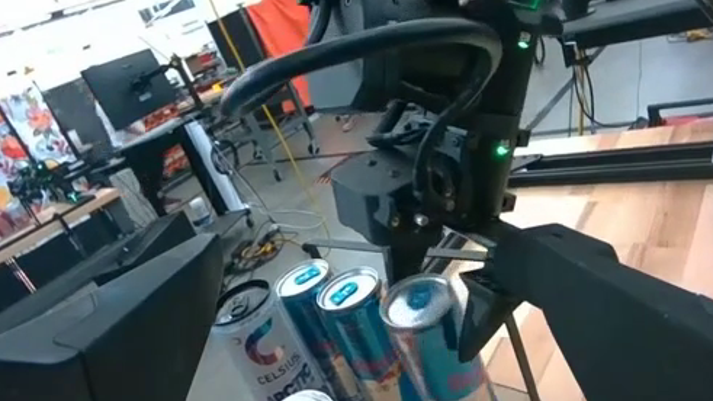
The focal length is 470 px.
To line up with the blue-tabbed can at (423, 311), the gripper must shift right.
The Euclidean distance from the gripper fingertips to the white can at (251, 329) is 26.4 cm.
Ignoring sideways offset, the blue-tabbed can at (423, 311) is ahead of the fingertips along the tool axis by 15.8 cm.
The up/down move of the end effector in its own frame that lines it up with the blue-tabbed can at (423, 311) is 13.2 cm down.
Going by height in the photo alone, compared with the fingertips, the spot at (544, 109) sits higher.
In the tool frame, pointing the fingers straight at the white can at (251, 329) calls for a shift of 7.2 cm left and 17.1 cm down.
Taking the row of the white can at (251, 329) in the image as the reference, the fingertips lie above it.
